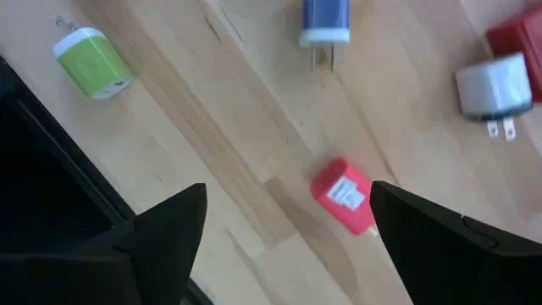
- Looking at a see-through print of this image from behind, is the green plug to the right or left of the red-pink block at [344, 195]?
a. right b. left
- a. right
- From the camera's view, to which side is the gripper displaced from the green plug, left or right?
a. right b. left
- a. right
- If this photo were rotated 180 degrees, which would then sit nearer the top edge, the red-pink block at [344, 195] or the green plug?
a. the green plug b. the red-pink block
- b. the red-pink block
